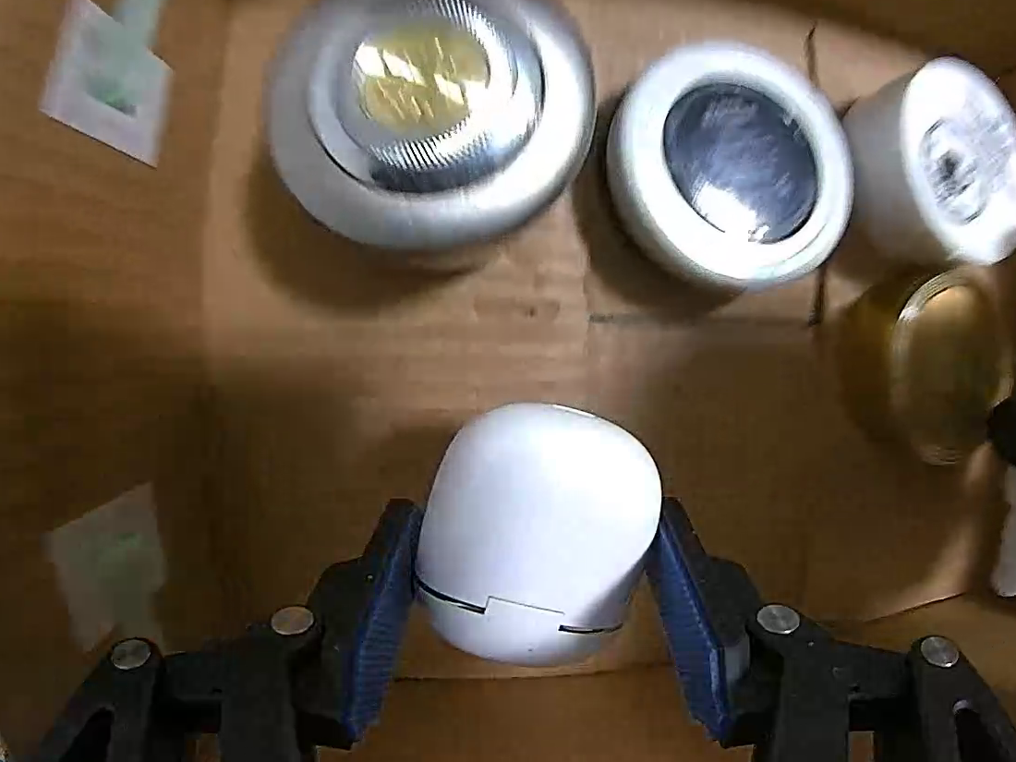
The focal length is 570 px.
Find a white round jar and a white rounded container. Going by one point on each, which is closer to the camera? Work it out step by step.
White round jar: pixel (943, 154), depth: about 12.6 cm
White rounded container: pixel (540, 528), depth: about 9.5 cm
Depths: 9.5 < 12.6
Answer: white rounded container
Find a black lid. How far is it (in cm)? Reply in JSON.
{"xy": [731, 165], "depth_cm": 13.6}
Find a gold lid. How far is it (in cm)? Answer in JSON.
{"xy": [929, 364], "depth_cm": 14.1}
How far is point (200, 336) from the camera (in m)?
0.15
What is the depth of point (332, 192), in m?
0.10
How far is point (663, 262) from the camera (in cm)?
14.4
